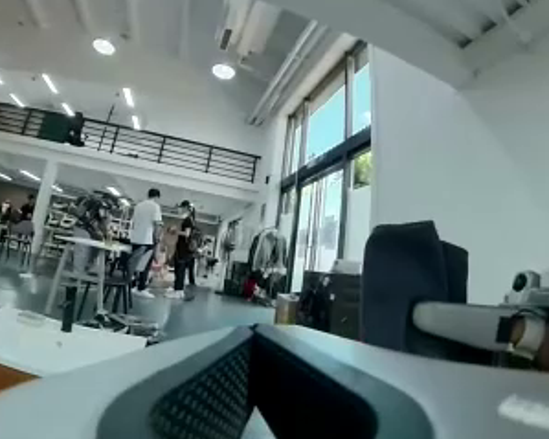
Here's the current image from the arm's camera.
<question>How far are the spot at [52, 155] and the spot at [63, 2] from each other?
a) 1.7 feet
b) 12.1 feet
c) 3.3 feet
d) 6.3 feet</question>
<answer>b</answer>
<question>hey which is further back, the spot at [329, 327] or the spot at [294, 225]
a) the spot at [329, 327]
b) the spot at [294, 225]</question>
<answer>b</answer>
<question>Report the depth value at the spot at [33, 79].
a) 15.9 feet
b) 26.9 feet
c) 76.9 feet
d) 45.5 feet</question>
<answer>a</answer>
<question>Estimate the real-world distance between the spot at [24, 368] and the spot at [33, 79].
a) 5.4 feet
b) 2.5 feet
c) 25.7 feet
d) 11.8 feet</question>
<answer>c</answer>
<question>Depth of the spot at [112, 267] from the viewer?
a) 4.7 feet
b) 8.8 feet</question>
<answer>b</answer>
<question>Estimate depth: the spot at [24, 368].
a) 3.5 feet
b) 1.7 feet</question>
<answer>b</answer>
